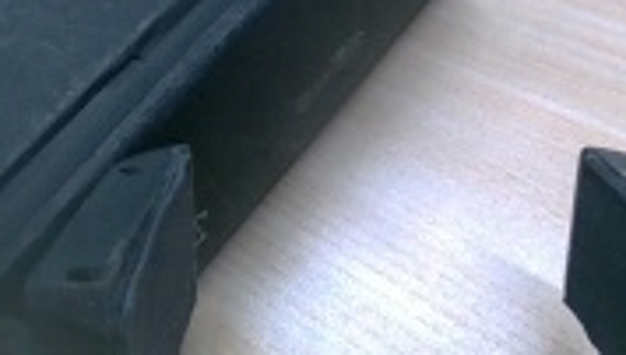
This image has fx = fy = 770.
Please tell me the depth of the spot at <22, 177> as seen from the camera. In inches, please. Reply in plain English.
The range from the camera to the spot at <22, 177> is 3.4 inches.
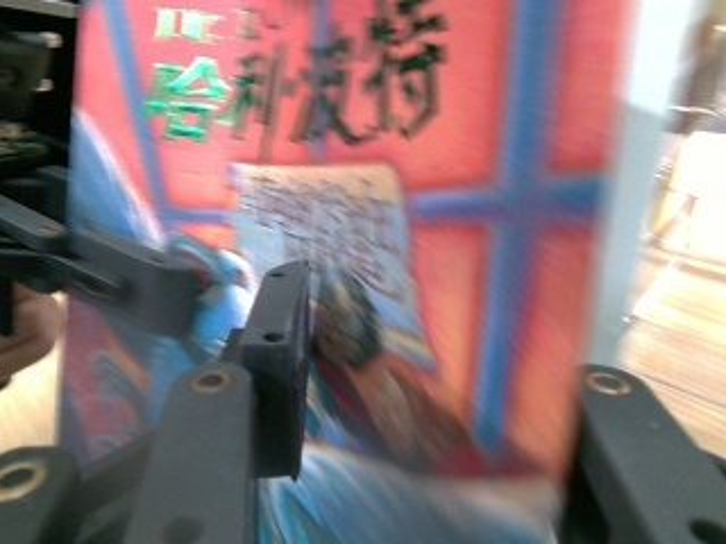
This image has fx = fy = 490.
Please tell me the depth of the spot at <389, 243> as seen from the camera. In inches, please. Reply in plain English.
The range from the camera to the spot at <389, 243> is 4.1 inches.
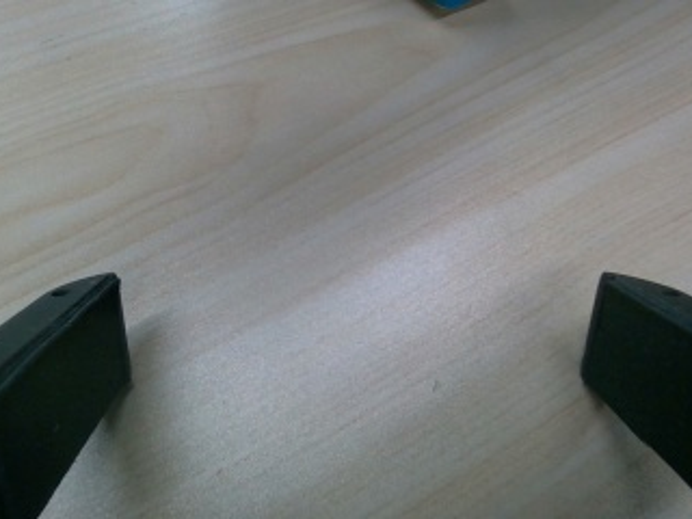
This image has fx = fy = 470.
Please tell me the depth of the spot at <502, 424> as seen from the camera. In inches, please. Reply in plain English.
The range from the camera to the spot at <502, 424> is 3.8 inches.
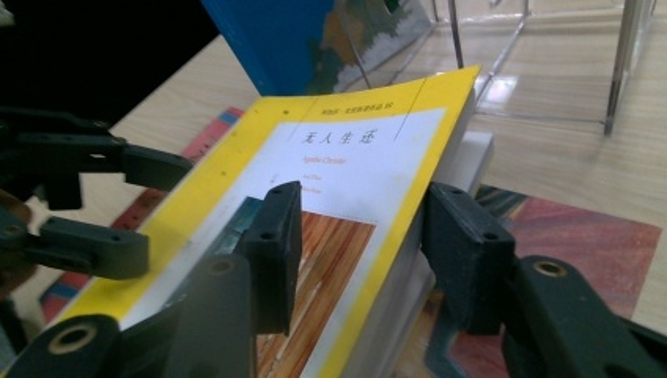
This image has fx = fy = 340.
Please tell me the depth of the spot at <403, 192> as seen from the camera. In inches, please. Reply in plain English.
The range from the camera to the spot at <403, 192> is 3.9 inches.
